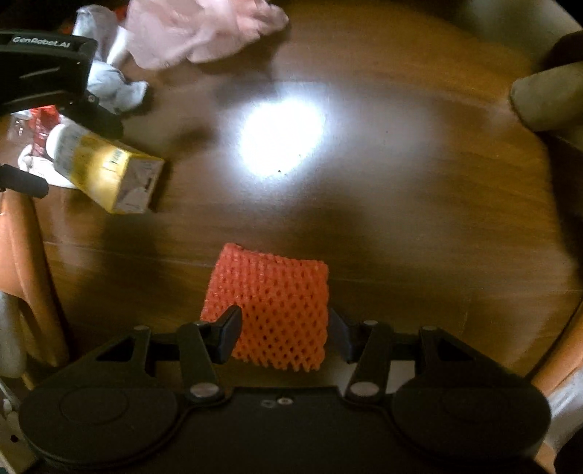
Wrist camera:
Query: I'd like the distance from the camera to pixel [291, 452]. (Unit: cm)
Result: 3.9 cm
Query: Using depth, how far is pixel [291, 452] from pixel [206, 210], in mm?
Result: 186 mm
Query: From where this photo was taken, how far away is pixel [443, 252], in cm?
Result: 18.0 cm
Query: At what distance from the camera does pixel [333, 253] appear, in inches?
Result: 7.6 in
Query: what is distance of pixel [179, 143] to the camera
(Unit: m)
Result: 0.195 m
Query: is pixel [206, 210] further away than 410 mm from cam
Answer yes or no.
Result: No
